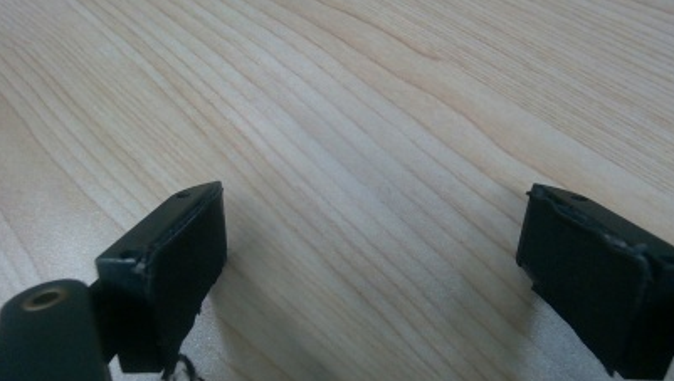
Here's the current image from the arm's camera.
the spot at pixel column 226, row 67 distance to camera ... 13.8cm
farthest of the spot at pixel column 368, row 141 and the spot at pixel column 256, row 304 ... the spot at pixel column 368, row 141
the spot at pixel column 422, row 358 camera distance ... 9.6cm
the spot at pixel column 172, row 73 camera range ... 13.8cm
the spot at pixel column 511, row 175 camera depth ... 11.8cm
the spot at pixel column 15, row 94 distance from lens ... 13.3cm
the spot at pixel column 422, row 358 / the spot at pixel column 511, row 175 distance ... 6.4cm
